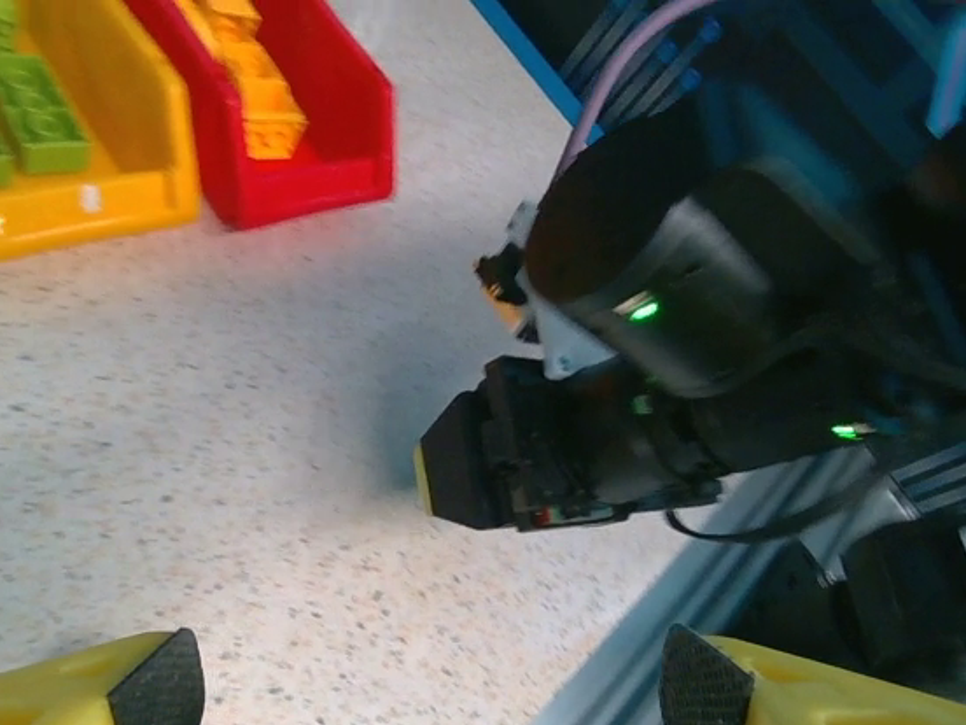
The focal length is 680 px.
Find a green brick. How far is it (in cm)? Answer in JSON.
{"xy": [41, 121], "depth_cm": 34.3}
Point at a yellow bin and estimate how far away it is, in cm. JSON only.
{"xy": [137, 188], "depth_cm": 33.0}
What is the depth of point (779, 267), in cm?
16.8
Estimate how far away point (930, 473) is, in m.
0.632
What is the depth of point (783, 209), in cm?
15.5
